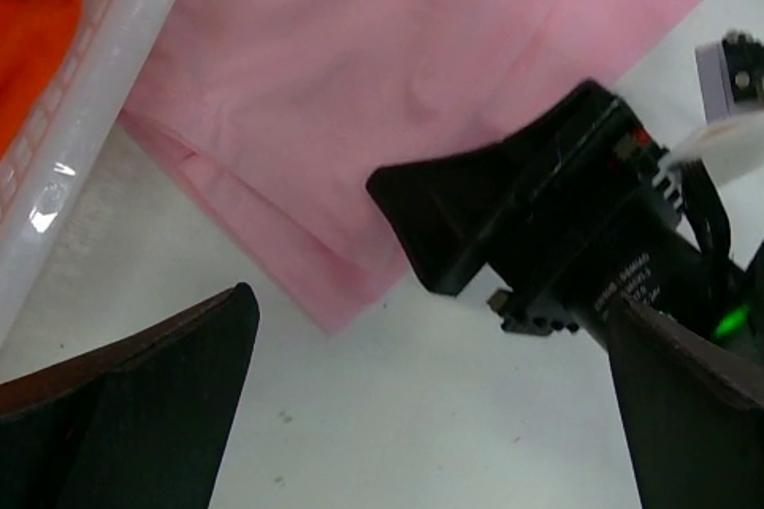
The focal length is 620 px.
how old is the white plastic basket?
Can't tell its age from a photo.

Right or left: which way to slide the gripper toward the pink cloth @ <425, 38>?
Left

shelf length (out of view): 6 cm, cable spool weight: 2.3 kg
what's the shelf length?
6 cm

I need the approach-axis distance from the fingertips to the pink cloth @ <425, 38>. I need it in mm. Spell it out.
Two hundred five millimetres

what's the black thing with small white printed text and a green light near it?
It looks like part of another robot arm, with a black gripper on the end.

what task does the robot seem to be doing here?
handling or folding laundry

